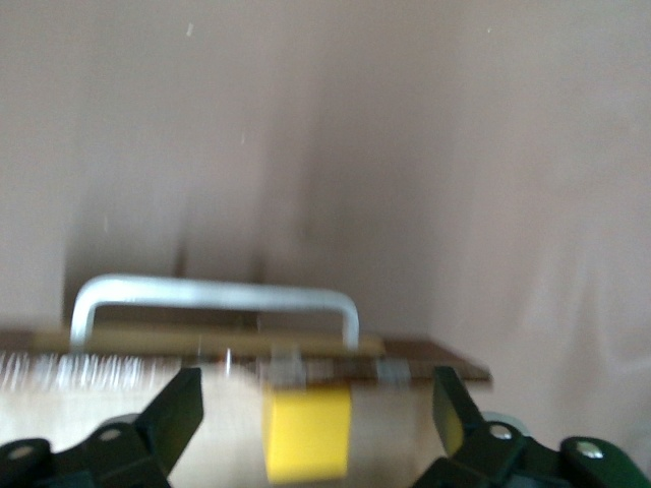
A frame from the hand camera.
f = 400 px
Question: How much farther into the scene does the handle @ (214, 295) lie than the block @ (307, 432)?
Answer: 7.1 cm.

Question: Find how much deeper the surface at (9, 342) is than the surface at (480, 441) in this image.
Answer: 15.7 cm.

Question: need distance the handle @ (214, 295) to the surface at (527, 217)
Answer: 36.0 cm.

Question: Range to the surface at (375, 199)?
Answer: 40.9 cm.

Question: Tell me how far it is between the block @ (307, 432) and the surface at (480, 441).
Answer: 22.2 cm.

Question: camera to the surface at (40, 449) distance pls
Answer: 10.2 cm.

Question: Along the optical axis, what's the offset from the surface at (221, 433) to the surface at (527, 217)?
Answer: 9.2 cm.

